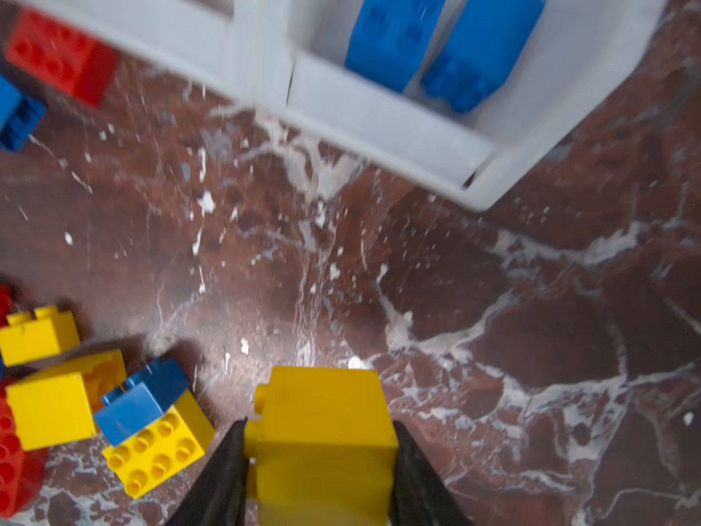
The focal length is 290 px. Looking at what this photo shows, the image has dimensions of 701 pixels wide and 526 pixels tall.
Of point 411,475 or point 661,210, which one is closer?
point 411,475

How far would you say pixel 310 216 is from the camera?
17.0cm

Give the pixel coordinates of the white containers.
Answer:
(381, 132)

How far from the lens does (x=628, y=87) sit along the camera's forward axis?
18.9 centimetres

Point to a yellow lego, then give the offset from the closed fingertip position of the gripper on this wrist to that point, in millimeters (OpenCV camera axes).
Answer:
(322,400), offset (4, -12, -4)

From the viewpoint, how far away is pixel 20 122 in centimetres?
13.9

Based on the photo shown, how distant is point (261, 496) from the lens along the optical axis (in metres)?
0.078

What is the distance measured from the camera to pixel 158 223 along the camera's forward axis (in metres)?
0.159

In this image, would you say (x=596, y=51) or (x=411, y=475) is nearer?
(x=411, y=475)

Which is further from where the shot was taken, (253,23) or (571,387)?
(571,387)

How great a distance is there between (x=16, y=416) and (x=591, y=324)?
0.320 meters

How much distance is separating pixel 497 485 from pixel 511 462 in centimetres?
1.6

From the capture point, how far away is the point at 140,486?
146mm

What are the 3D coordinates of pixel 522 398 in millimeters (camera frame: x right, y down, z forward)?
(104, 78, 196)

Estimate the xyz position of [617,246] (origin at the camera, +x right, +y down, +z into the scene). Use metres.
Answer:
(0.154, -0.009, 0.196)

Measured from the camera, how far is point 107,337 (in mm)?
160

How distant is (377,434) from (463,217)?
135mm

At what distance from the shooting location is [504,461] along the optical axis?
0.198 m

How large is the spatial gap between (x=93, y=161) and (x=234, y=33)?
0.112 m
